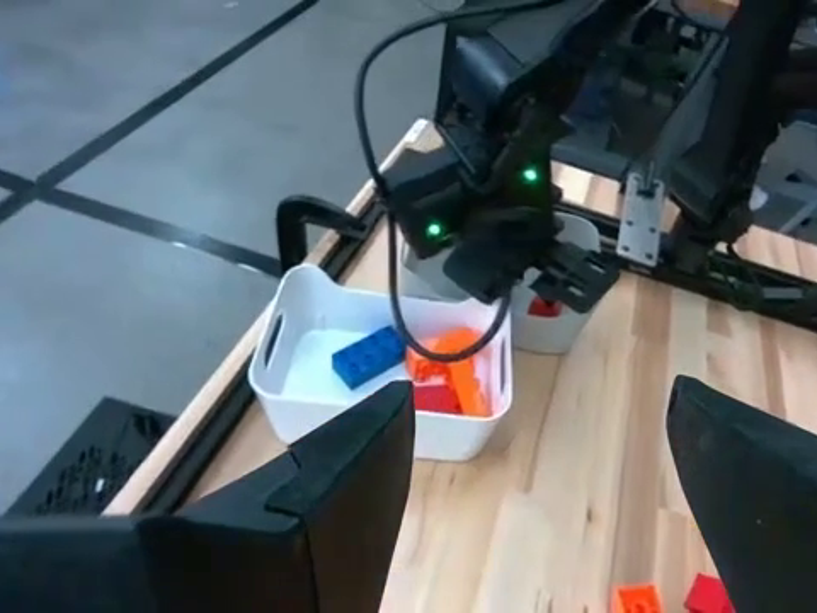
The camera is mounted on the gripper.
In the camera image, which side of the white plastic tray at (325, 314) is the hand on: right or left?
Right.
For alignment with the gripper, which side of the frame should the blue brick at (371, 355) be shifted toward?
Right.
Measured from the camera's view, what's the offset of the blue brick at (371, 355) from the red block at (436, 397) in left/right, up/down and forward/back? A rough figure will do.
6 centimeters left, 4 centimeters up, 2 centimeters forward.
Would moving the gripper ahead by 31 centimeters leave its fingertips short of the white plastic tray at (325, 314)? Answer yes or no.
Yes.
